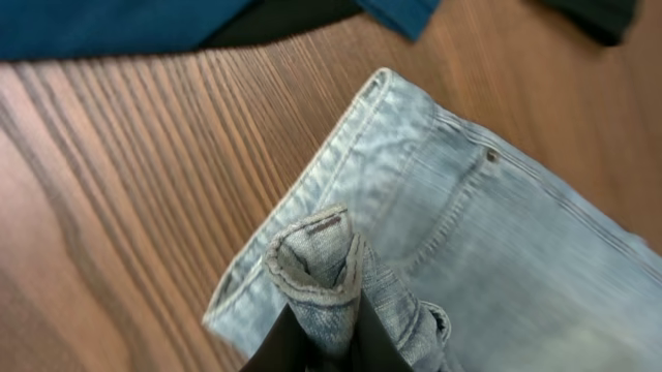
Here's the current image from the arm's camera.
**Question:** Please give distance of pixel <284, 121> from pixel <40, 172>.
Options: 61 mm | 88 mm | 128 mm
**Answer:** 128 mm

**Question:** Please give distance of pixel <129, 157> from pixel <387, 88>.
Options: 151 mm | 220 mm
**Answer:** 151 mm

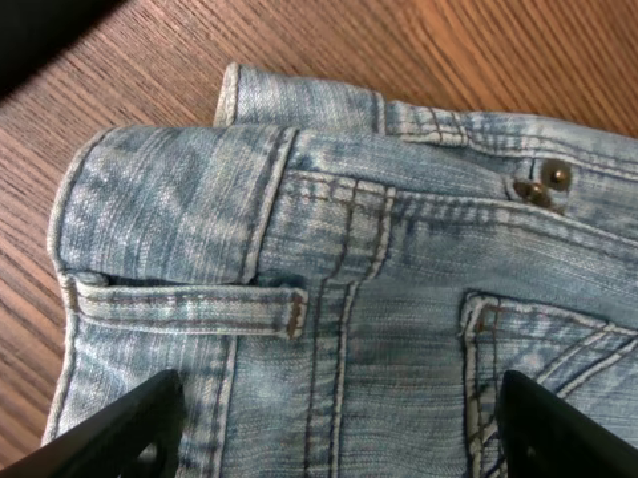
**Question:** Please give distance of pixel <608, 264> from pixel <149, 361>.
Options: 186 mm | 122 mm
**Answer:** 122 mm

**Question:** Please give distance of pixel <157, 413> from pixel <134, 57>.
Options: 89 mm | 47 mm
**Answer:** 89 mm

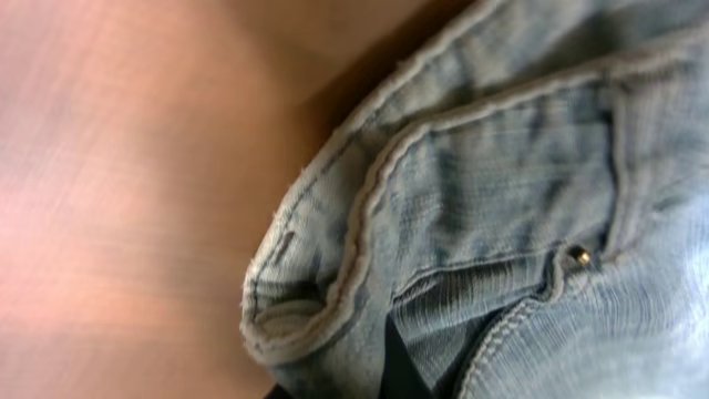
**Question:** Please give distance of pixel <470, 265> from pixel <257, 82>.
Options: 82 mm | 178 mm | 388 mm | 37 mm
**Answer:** 82 mm

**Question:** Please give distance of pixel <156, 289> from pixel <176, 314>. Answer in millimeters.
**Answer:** 9 mm

